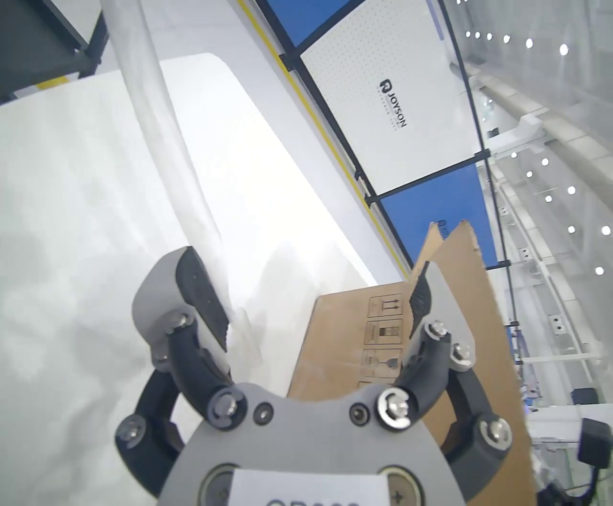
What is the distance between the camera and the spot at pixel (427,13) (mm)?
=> 1365 mm
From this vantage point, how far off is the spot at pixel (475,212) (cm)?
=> 226.5 cm
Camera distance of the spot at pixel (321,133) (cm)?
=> 201.2 cm
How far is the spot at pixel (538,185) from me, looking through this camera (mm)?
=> 6215 mm
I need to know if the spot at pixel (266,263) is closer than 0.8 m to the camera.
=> yes
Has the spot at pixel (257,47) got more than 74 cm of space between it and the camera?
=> yes
